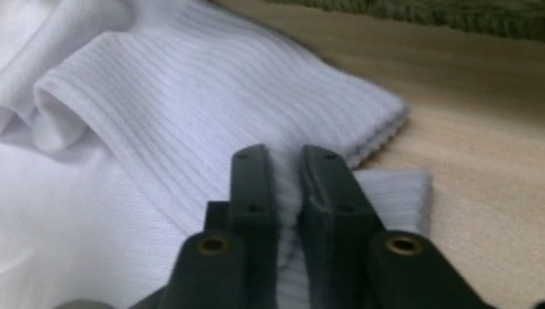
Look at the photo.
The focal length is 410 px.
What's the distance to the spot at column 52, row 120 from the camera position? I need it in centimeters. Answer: 13.6
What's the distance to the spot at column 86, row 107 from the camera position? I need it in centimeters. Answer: 11.9
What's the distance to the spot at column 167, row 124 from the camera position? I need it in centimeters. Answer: 11.6
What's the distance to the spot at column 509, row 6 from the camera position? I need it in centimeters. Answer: 10.5
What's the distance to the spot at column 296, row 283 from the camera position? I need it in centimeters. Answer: 8.6
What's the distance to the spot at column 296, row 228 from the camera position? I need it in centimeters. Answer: 8.9
